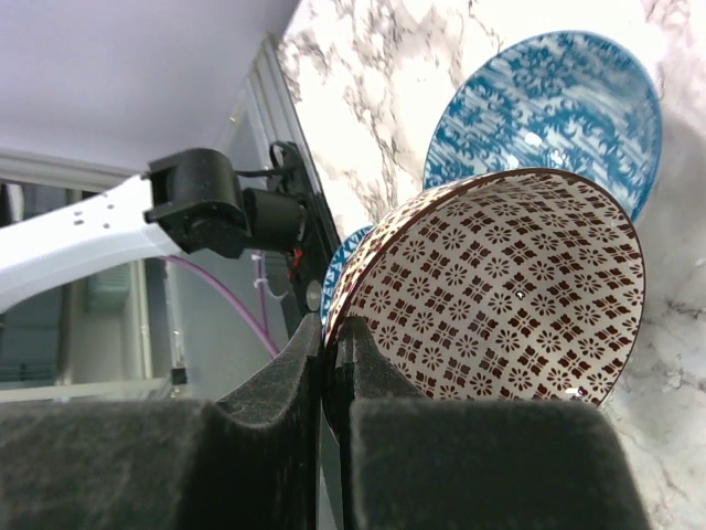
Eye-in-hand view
camera distance: the surface at 614,222 less than the surface at 412,416?
A: Yes
B: No
Answer: B
Is the surface at 205,289 more distant from the camera than 400 millimeters?
A: No
B: Yes
Answer: B
What's the spatial distance between the surface at 324,202 and the surface at 412,416?
A: 420 millimeters
B: 904 millimeters
Answer: A
How much larger is the depth of the surface at 41,76 than that of the surface at 324,202?
A: 130 millimeters
B: 93 millimeters
C: 183 millimeters
D: 66 millimeters
Answer: B
Let me know the depth of the surface at 654,194.
A: 98 millimeters
B: 203 millimeters
Answer: B
what depth is the surface at 527,150 at
A: 243 millimeters
B: 343 millimeters
C: 172 millimeters
Answer: A
